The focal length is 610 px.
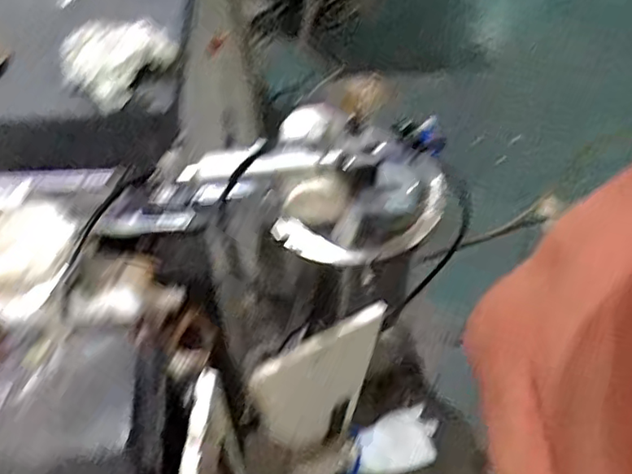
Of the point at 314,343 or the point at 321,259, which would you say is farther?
the point at 321,259

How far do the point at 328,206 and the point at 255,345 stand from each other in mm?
942

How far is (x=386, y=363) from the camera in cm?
163.0

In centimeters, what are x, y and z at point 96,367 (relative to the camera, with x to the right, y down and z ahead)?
(-17.4, 10.4, 48.6)

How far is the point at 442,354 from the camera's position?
1604 mm

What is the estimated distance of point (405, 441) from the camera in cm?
149.4

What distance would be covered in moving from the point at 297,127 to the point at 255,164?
0.105 meters

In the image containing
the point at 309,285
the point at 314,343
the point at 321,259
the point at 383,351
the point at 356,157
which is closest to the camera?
the point at 356,157

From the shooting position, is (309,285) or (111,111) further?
(309,285)

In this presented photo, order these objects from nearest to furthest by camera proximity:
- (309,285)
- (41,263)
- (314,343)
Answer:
(41,263), (314,343), (309,285)

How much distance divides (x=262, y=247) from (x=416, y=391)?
1.928 ft

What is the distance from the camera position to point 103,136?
694 mm

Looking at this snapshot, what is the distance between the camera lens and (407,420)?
152.6 centimetres

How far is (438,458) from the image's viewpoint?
1.450m

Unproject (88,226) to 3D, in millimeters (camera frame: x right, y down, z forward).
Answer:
(-252, -12, 673)

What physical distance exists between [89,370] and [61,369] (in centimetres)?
2.7

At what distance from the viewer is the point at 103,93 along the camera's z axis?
672mm

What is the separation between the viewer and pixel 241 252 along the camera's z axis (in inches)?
57.10

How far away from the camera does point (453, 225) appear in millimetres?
1217

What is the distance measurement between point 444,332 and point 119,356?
3.914ft

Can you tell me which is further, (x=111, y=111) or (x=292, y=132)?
(x=292, y=132)

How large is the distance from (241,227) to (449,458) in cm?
71.9

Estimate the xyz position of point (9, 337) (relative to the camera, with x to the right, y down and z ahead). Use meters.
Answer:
(-0.253, 0.082, 0.504)
